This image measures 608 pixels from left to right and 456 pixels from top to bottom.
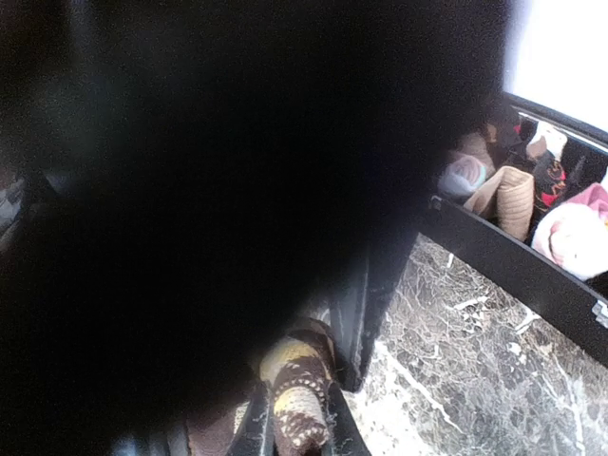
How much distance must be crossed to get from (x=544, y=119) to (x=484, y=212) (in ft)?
0.70

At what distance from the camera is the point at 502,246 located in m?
0.27

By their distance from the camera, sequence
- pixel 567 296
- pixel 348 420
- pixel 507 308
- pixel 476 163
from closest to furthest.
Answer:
pixel 348 420 < pixel 567 296 < pixel 507 308 < pixel 476 163

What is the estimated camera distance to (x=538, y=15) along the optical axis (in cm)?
29.5

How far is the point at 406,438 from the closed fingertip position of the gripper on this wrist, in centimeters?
21.9

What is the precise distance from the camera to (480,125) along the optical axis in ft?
1.34

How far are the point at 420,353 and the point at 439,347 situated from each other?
0.02 m

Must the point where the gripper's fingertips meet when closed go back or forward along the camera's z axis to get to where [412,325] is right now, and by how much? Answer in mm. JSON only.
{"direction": "forward", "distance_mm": 220}

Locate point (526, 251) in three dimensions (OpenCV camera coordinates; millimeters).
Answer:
(212, 21, 247)

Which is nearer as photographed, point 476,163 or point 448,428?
point 448,428

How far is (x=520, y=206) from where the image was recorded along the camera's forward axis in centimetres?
29.2

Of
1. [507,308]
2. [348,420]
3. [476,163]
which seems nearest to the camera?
[348,420]

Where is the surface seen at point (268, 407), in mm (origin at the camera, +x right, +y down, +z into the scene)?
(-7, 46, 75)

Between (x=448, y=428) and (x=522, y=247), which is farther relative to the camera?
(x=522, y=247)

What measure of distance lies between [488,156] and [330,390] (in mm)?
423

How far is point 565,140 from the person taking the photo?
0.32 metres

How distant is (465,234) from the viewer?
316 mm

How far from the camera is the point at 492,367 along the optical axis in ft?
0.83

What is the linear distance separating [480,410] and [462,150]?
0.32 meters

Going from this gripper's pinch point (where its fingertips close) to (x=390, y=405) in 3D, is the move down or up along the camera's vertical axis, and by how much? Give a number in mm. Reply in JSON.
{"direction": "down", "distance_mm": 112}

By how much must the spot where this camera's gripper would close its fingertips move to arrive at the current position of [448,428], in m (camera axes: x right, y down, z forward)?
(0.136, 0.126, 0.136)

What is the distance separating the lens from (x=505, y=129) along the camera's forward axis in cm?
37.3

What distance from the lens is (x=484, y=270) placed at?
0.32 metres

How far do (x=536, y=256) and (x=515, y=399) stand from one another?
0.13 m

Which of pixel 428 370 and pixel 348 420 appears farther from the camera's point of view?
pixel 428 370

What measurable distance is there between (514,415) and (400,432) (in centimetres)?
10.8

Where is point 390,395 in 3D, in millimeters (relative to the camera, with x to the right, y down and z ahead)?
(90, 157, 270)
